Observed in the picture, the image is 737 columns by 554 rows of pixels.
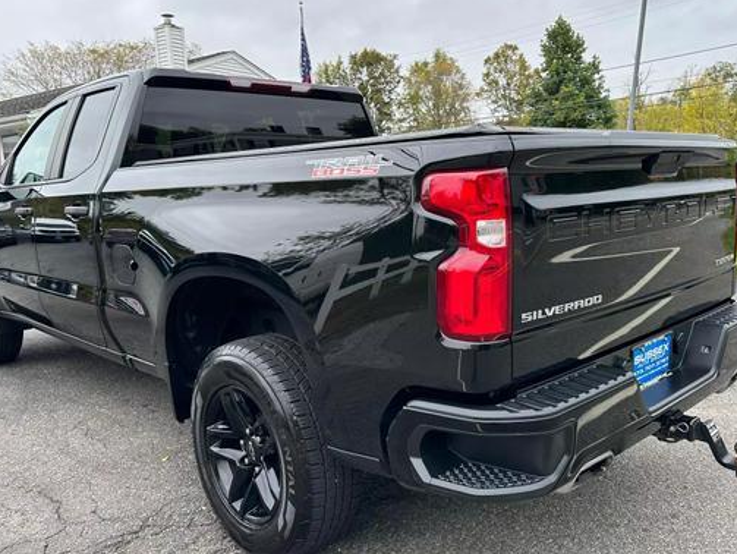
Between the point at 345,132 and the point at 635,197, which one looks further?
the point at 345,132

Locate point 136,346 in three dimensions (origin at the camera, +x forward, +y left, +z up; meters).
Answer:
(3.29, 1.13, -0.34)

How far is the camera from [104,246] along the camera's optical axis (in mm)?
3275

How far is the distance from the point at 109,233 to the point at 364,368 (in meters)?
1.74

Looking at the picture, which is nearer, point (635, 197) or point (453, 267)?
point (453, 267)

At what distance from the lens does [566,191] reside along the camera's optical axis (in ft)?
6.57

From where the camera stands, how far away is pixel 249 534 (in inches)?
99.5

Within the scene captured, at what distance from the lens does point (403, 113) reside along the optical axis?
43759 millimetres

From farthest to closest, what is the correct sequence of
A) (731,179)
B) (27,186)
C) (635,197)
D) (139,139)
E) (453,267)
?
1. (27,186)
2. (139,139)
3. (731,179)
4. (635,197)
5. (453,267)

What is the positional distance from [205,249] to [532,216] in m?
1.30

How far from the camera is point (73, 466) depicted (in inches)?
137

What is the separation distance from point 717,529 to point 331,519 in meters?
1.55

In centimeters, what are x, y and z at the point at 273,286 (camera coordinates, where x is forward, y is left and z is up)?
(234, 33, -3)

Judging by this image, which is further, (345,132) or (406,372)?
(345,132)

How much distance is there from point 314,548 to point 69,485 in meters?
1.50

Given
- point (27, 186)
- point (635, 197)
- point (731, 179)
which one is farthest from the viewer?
point (27, 186)

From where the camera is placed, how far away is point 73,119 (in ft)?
12.8

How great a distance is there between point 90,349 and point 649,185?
3.08 metres

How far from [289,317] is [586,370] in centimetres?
102

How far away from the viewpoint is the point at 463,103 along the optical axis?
140 ft

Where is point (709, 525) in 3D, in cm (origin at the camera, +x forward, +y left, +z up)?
(266, -138, -100)

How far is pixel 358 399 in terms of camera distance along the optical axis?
2.14 meters

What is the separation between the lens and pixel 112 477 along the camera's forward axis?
3.33 m
